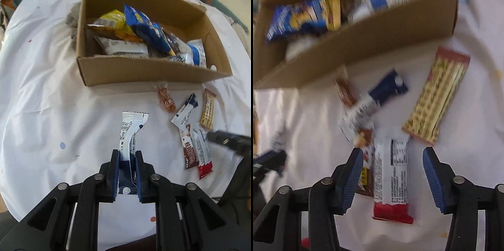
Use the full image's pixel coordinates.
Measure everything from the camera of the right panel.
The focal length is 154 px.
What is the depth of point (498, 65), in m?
0.12
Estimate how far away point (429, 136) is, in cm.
13.8
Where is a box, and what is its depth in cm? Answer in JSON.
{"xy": [359, 39], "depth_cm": 12.3}
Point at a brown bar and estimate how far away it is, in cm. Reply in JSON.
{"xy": [365, 173], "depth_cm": 15.4}
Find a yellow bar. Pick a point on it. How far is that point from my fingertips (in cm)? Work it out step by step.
Where the fingertips would meet: at (394, 155), depth ≈ 12.9 cm
Yellow bar: at (436, 99), depth ≈ 13.8 cm
Ahead = object depth - fingertip depth = 13.8 - 12.9 = 0.9 cm
Right of the fingertips ≈ 3.9 cm
Down from the fingertips ≈ -4.9 cm
Distance = sqrt(ahead^2 + right^2 + down^2) = sqrt(0.9^2 + 3.9^2 + (-4.9)^2) = 6.3 cm
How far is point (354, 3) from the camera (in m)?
0.15
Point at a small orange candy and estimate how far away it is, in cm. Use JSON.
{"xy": [344, 90], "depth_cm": 18.8}
